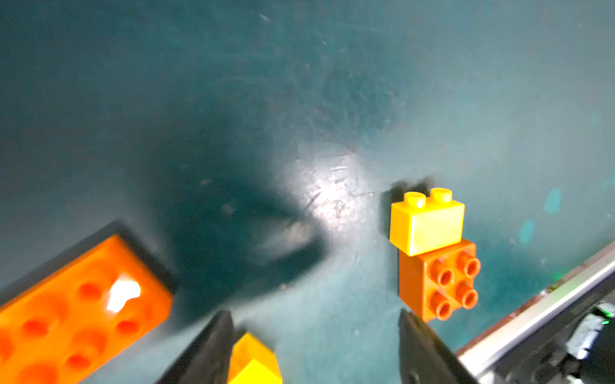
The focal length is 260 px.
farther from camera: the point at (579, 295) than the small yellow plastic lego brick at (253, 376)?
Yes.
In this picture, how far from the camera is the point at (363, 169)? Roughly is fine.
~0.12 meters.
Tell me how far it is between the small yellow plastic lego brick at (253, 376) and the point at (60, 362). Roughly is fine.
~0.06 meters.
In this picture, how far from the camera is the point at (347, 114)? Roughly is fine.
~0.11 meters.
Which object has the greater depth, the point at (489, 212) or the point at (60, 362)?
The point at (489, 212).
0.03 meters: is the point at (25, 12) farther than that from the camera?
Yes.
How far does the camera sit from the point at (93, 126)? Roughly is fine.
~0.08 meters.
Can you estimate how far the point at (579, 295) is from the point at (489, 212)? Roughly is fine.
~0.15 meters.
